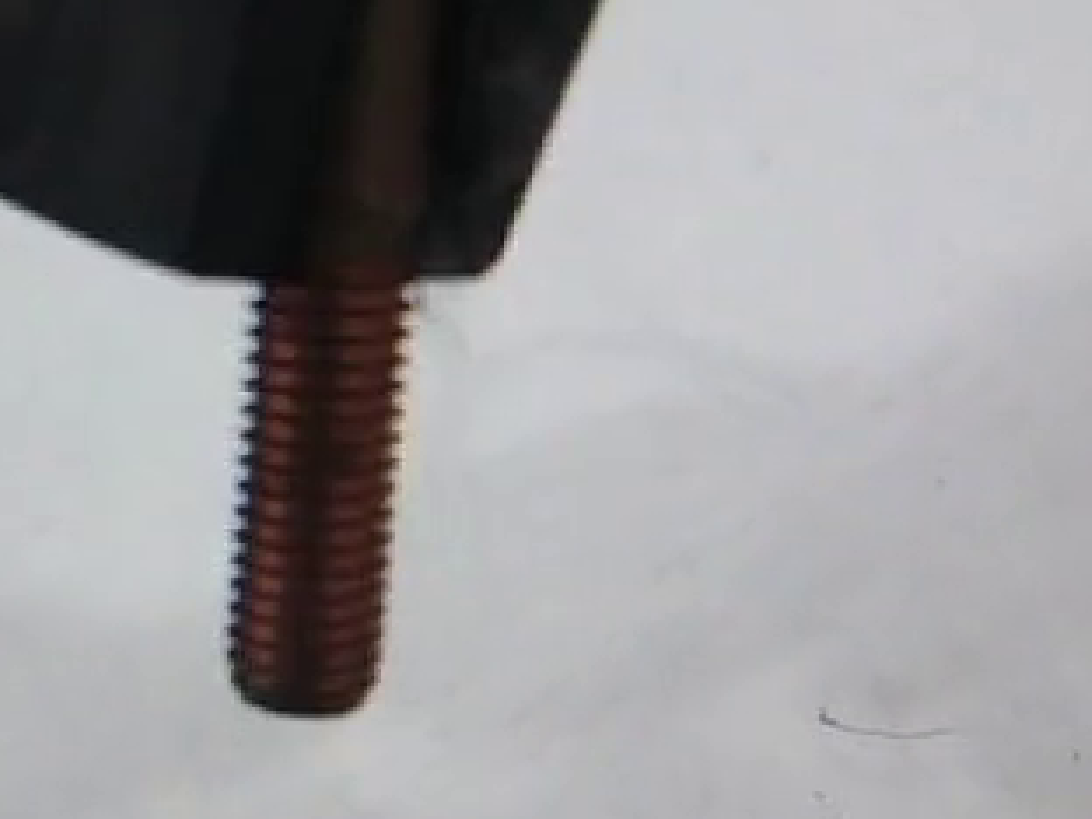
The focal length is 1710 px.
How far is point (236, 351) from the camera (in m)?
0.42
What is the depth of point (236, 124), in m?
0.08
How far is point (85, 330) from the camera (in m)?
0.45
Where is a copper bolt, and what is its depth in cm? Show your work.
Pixel: (330, 327)
Edges: (295, 715), (368, 8)
Span in pixels = √((368 - 295)² + (715 - 8)²) = 711 px
Actual span ≈ 4.0 cm
Depth = focal length × actual span / span in pixels = 1710 × 4.0 / 711 = 9.6 cm
